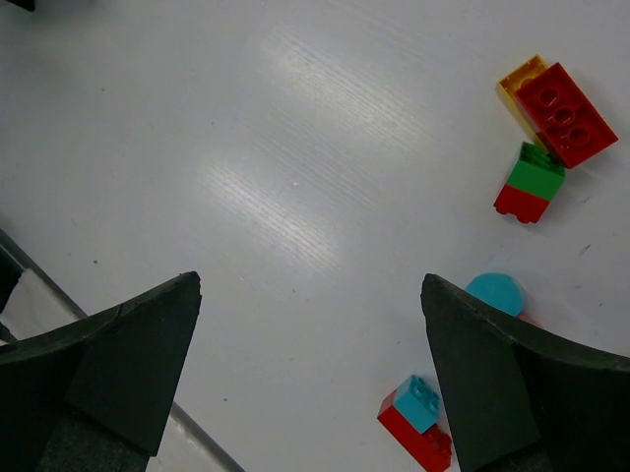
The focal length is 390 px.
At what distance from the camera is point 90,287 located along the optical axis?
0.46 meters

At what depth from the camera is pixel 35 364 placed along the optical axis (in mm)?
66

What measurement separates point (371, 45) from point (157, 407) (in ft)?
1.03

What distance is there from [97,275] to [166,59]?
258 millimetres

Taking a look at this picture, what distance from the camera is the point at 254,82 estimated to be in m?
0.37

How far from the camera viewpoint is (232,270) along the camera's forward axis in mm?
389

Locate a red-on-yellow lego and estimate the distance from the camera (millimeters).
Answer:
[561, 112], 254 millimeters

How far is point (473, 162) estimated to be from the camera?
308 millimetres

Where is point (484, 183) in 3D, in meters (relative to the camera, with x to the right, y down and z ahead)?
(0.129, -0.040, 0.307)

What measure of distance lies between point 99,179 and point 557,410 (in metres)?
0.49

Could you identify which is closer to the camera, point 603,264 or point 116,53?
point 603,264

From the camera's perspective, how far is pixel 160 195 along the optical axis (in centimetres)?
41.2

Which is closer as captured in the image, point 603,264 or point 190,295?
point 190,295

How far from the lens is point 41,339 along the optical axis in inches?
3.33

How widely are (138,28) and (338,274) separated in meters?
0.34

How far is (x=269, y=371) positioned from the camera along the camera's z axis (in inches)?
15.12

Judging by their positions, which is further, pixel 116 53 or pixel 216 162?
pixel 116 53

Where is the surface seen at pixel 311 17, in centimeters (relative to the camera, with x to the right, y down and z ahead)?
(-1.0, -19.4, 34.3)
